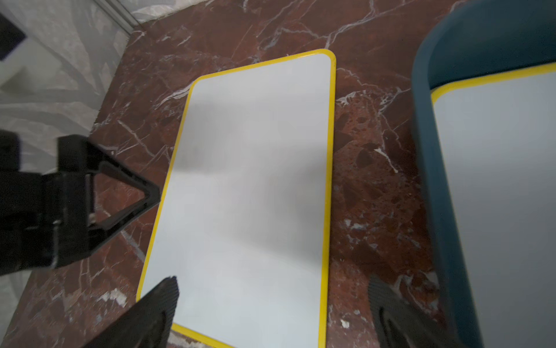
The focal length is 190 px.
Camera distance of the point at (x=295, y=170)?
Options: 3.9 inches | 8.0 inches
8.0 inches
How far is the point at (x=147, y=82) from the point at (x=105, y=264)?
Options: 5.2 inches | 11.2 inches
11.2 inches
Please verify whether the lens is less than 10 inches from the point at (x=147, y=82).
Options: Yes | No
No
